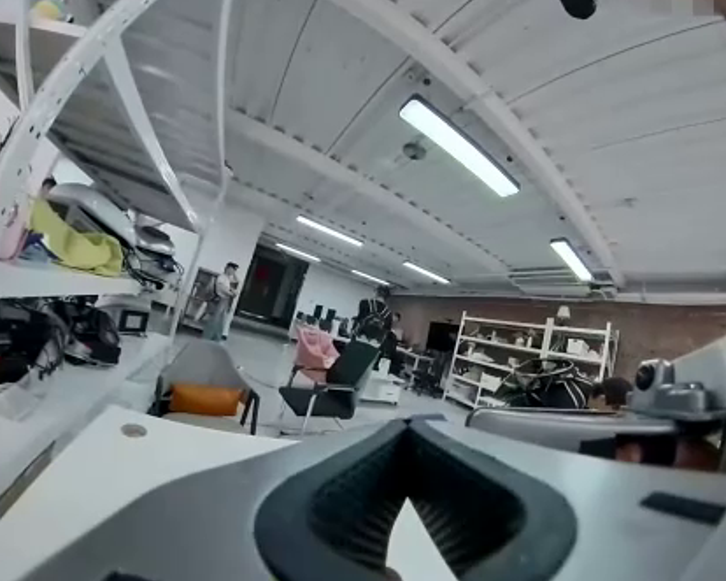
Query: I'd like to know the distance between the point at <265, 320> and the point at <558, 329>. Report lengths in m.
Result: About 5.66 m
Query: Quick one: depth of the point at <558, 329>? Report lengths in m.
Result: About 3.59 m
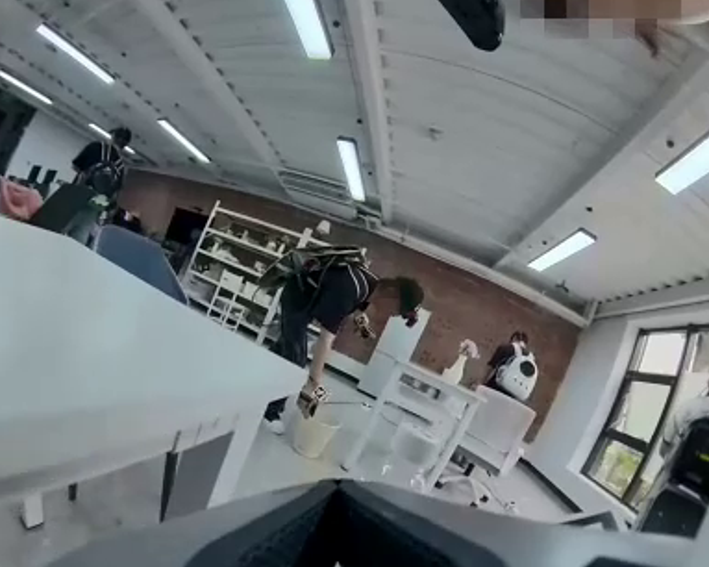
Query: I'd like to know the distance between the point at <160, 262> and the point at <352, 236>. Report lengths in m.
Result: About 4.18 m
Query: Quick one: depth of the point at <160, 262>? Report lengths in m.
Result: About 0.84 m
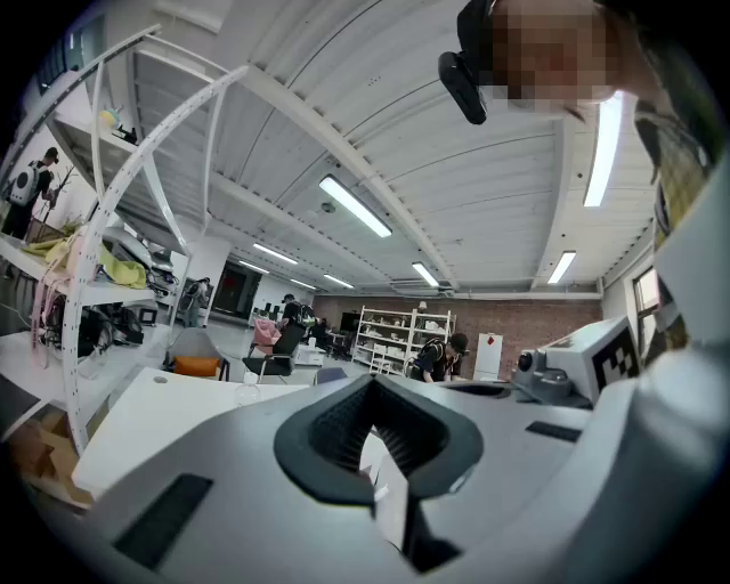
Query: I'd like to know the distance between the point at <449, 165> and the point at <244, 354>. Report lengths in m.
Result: About 4.79 m
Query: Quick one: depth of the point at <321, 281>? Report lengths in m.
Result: About 5.75 m
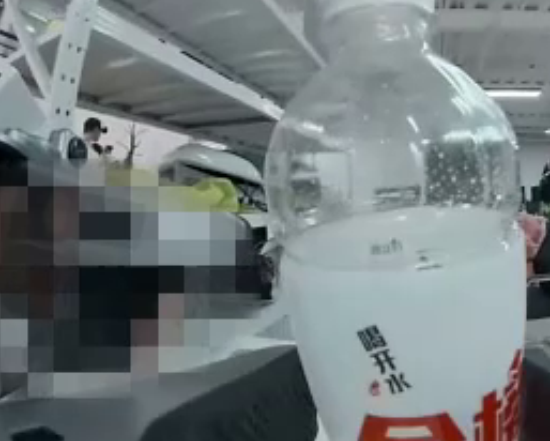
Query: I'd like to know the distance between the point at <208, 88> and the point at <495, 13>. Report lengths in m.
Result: About 2.80 m
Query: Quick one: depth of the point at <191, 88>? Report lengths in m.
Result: About 1.08 m
